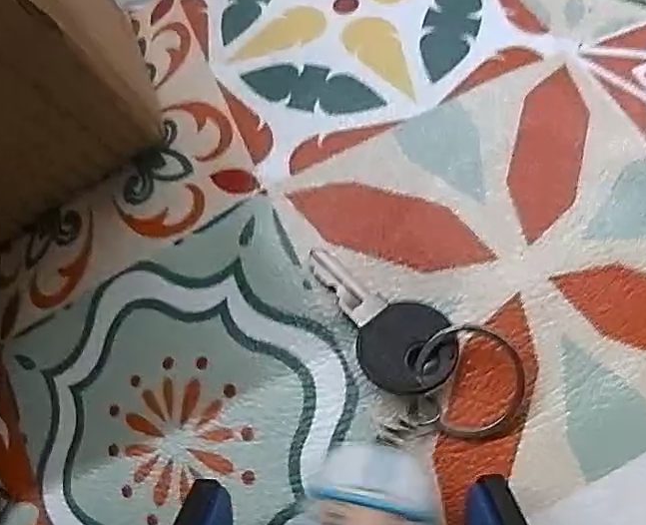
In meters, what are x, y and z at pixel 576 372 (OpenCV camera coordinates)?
(0.055, 0.023, 0.125)

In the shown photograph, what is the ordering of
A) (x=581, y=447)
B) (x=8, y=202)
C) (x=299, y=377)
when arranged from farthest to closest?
1. (x=8, y=202)
2. (x=299, y=377)
3. (x=581, y=447)

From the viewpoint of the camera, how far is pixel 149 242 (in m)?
0.165

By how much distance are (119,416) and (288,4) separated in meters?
0.133

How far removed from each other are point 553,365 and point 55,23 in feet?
0.438

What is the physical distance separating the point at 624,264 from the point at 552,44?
0.067m

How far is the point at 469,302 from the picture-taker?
0.136 meters

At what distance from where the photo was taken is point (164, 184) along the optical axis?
0.560 ft

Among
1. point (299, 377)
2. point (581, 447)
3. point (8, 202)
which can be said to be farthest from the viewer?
point (8, 202)

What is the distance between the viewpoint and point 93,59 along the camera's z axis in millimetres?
138

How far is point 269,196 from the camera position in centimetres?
15.9

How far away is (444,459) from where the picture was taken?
0.411 ft

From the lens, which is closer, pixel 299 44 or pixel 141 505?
pixel 141 505

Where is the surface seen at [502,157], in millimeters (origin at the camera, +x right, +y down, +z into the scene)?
(44, -27, 147)

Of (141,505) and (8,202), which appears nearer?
(141,505)

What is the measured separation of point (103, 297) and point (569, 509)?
0.423ft

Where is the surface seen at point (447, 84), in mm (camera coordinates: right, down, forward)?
(33, -49, 159)

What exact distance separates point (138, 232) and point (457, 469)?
0.346 feet

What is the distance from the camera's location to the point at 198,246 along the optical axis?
0.159 meters

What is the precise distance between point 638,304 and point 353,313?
0.217 ft

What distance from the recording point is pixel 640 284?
0.128 metres

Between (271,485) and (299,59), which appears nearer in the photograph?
(271,485)

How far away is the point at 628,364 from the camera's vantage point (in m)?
0.122
